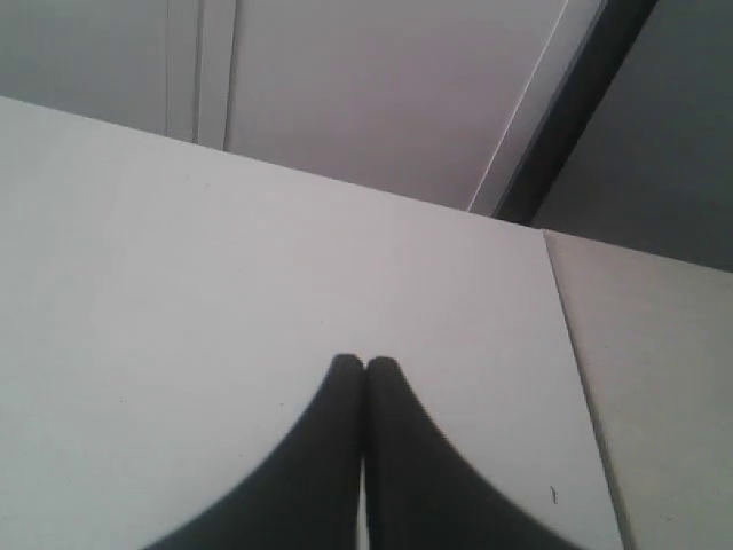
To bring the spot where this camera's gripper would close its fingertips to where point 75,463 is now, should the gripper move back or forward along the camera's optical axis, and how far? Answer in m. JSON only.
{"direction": "forward", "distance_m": 0.274}

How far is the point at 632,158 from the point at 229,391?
804mm

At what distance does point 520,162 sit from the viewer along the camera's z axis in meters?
0.99

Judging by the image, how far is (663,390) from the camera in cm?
57.6

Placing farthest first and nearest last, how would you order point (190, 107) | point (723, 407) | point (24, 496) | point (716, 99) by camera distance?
point (190, 107)
point (716, 99)
point (723, 407)
point (24, 496)

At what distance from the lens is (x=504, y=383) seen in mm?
532

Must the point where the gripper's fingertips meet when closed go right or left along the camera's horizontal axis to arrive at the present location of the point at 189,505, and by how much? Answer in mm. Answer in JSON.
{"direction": "left", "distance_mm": 119}

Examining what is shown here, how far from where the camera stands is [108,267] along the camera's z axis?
1.722ft

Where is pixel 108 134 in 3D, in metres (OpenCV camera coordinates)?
(-0.300, -0.136, 0.667)

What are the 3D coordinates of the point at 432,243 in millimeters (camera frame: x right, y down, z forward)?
(79, -9, 658)

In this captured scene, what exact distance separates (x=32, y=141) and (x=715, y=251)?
3.589 feet

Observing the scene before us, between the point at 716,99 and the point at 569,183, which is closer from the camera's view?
the point at 716,99

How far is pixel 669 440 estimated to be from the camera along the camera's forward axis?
1.743 feet

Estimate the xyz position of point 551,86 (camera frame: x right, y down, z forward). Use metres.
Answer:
(0.299, -0.264, 0.910)

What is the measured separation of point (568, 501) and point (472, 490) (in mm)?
450

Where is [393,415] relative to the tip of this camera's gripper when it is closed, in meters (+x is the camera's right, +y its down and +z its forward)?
(0.005, -0.005, -0.029)

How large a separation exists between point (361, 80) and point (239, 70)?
20.2 centimetres

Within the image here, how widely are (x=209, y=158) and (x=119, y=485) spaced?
0.40m

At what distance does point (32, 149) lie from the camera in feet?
2.03

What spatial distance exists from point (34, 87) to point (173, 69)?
27.9 cm

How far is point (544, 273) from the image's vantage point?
0.67 metres

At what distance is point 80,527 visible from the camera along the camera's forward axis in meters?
0.37

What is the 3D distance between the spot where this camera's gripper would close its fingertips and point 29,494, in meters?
0.36

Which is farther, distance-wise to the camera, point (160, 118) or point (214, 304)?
point (160, 118)

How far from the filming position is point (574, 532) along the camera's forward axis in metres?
0.44

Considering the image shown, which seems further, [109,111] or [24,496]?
[109,111]

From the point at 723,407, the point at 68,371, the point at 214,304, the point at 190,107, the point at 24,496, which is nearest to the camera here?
the point at 24,496
